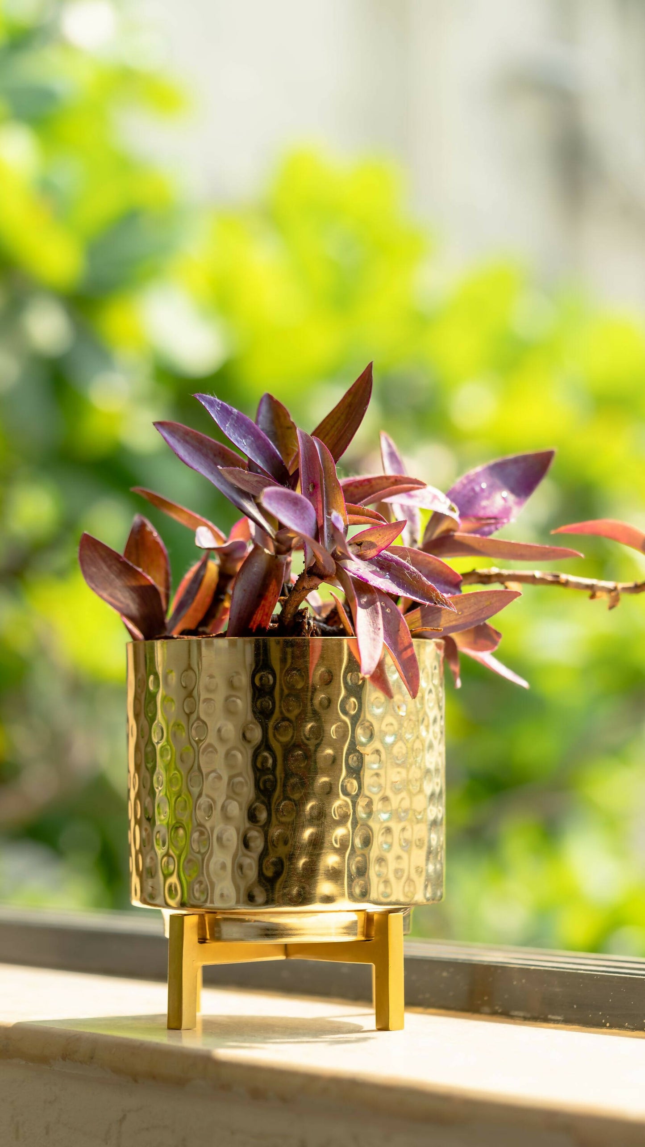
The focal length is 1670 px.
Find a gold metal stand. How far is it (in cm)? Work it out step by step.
Pixel: (336, 946)
Edge pixels: (168, 958), (402, 958)
Size in the image = 402 − 168 = 234 px
True size ≈ 10.4 cm
Depth = focal length × true size / size in the image = 1670 × 10.4 / 234 = 74.2 cm
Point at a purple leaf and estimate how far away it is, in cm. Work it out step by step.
Pixel: (495, 548)
Edge pixels: (424, 542), (582, 555)
Size in the image = √((582 − 424)² + (555 − 542)²) = 159 px
True size ≈ 7.3 cm
Depth = focal length × true size / size in the image = 1670 × 7.3 / 159 = 76.7 cm
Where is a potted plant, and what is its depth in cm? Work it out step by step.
Pixel: (300, 687)
Edge pixels: (190, 1022), (369, 366)
Size in the image = √((369 − 190)² + (1022 − 366)²) = 680 px
True size ≈ 29.4 cm
Depth = focal length × true size / size in the image = 1670 × 29.4 / 680 = 72.2 cm
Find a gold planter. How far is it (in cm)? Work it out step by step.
Pixel: (282, 789)
Edge pixels: (127, 707), (440, 872)
Size in the image = √((440 − 127)² + (872 − 707)²) = 354 px
True size ≈ 15.2 cm
Depth = focal length × true size / size in the image = 1670 × 15.2 / 354 = 71.7 cm
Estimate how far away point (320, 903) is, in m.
0.706
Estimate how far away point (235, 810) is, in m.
0.709
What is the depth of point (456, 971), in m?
0.833
